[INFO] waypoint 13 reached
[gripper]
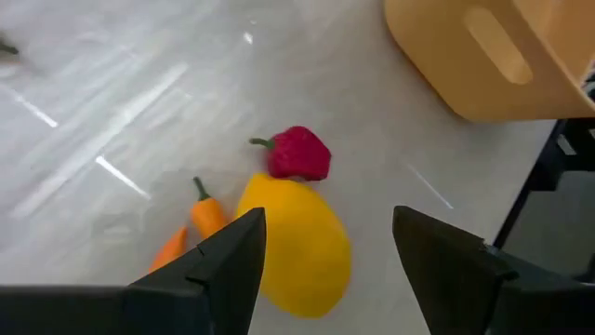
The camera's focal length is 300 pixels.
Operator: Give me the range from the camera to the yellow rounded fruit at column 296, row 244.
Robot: Approximately 4.7 in.
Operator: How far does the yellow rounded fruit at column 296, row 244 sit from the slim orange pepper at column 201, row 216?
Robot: Close to 2.0 in.
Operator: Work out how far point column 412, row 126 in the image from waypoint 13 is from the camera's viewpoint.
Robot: Roughly 8.0 in.
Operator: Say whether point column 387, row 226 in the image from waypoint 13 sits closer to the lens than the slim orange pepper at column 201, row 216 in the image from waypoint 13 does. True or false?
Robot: False
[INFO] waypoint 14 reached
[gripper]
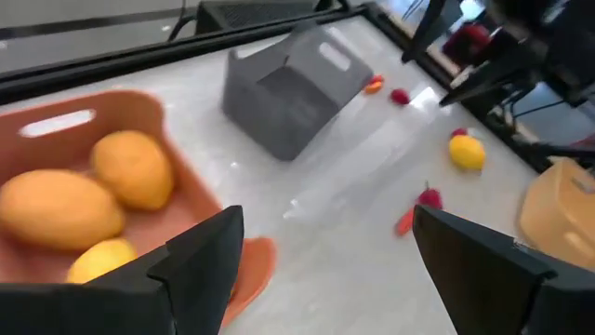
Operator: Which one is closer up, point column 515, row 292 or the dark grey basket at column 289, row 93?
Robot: Point column 515, row 292 sits closer.
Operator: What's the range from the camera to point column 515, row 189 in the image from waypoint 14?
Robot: Point column 515, row 189 in the image from waypoint 14 sits about 23.5 in away.
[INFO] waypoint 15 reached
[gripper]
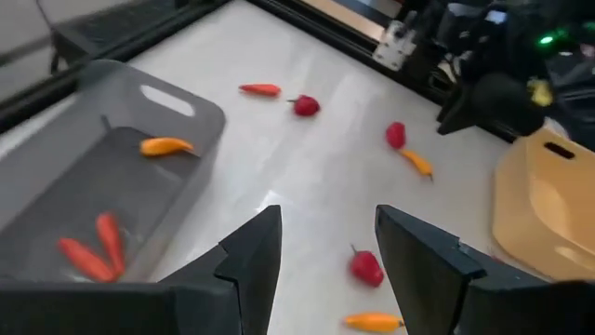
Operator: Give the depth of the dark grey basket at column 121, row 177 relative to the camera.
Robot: About 12.0 in from the camera.
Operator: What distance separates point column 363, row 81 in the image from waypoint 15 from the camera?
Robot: I'd say 20.9 in.
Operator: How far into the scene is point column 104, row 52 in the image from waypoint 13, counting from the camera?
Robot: Depth: 5.6 in.
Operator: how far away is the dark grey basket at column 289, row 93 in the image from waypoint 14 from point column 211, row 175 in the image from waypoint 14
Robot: Around 7.8 in, point to point.
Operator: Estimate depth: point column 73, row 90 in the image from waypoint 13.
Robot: It's about 5.4 in away.
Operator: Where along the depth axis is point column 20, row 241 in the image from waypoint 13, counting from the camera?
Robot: 5.0 in from the camera.
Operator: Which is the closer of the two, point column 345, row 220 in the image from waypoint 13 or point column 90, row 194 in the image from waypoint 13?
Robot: Closer: point column 90, row 194 in the image from waypoint 13
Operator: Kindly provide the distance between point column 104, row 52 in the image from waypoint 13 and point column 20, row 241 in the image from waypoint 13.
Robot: About 3.6 in apart.
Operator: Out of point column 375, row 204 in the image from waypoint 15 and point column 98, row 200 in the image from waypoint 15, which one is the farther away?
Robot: Point column 375, row 204 in the image from waypoint 15 is farther.
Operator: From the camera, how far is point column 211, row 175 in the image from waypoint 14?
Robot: Around 13.2 in.
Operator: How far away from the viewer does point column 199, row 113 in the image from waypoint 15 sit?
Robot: Close to 11.8 in.
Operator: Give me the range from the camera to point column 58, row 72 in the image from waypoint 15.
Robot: Estimated at 13.4 in.
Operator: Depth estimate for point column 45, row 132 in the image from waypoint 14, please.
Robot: Looks like 9.2 in.
